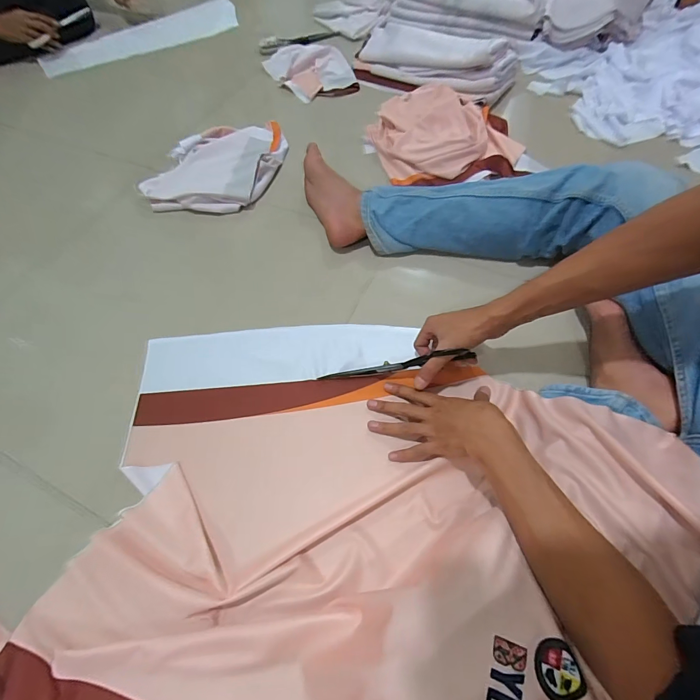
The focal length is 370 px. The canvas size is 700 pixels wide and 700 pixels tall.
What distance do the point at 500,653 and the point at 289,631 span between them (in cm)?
21.6

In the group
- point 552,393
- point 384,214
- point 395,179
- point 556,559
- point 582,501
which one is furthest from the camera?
point 395,179

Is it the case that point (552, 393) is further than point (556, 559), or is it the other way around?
point (552, 393)

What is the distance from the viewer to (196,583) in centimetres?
42.3

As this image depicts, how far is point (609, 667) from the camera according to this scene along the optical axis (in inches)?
10.35

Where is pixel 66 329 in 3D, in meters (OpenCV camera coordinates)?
(-0.616, -0.044, 0.802)

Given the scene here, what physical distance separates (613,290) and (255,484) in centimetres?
48.3

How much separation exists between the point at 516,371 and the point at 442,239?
25.1cm

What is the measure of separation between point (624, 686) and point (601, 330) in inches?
15.79

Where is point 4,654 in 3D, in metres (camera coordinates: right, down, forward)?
(-0.387, 0.342, 0.414)

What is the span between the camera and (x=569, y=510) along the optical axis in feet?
1.088

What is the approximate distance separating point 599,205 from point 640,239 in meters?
0.237

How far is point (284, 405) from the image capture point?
54.0 centimetres

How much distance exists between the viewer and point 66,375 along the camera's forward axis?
2.538ft

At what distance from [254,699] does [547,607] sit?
30.9cm

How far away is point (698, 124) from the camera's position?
782mm

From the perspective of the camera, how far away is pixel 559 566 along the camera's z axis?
307 millimetres

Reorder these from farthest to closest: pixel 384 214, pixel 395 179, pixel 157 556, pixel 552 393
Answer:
pixel 395 179, pixel 384 214, pixel 552 393, pixel 157 556

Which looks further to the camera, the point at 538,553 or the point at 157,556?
the point at 157,556

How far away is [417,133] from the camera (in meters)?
0.766

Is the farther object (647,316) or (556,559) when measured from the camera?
(647,316)

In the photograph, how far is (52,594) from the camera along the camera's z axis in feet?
1.423

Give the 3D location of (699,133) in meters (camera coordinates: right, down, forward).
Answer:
(0.739, -0.457, 0.781)
